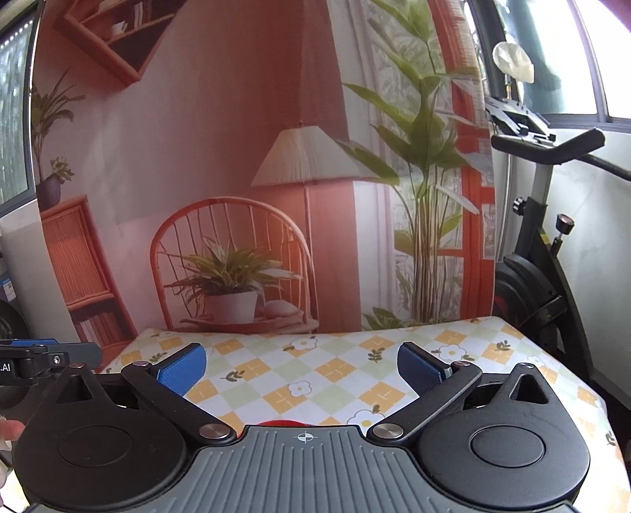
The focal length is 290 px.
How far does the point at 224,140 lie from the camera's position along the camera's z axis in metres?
0.592

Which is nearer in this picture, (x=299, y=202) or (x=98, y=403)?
(x=98, y=403)

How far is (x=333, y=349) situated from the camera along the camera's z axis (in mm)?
599

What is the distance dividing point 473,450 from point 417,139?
0.715 m

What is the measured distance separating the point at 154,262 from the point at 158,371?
2.290 ft

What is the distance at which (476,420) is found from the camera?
5.5 centimetres

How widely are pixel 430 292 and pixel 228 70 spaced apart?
0.751 metres

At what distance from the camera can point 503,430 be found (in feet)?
0.159

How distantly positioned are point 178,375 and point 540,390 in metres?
0.124

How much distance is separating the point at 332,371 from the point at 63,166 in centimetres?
84.6

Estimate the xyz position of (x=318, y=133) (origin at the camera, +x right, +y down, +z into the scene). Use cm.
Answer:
(3.6, -31.4, 60.0)

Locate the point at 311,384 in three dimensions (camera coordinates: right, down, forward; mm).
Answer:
(16, 196, 502)

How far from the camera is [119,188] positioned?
0.607 metres

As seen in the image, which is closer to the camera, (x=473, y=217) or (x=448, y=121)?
(x=448, y=121)

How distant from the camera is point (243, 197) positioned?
2.120 feet

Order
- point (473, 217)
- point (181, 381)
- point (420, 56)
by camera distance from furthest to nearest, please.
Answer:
1. point (473, 217)
2. point (420, 56)
3. point (181, 381)

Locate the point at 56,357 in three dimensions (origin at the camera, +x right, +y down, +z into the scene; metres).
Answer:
(-0.161, 0.054, 0.137)

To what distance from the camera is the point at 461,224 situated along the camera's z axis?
0.678m

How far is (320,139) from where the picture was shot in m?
0.604

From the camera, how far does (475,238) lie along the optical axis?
26.97 inches

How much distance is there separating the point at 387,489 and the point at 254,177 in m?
0.655

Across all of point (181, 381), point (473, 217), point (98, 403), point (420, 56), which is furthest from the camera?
point (473, 217)

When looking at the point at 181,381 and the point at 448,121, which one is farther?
the point at 448,121
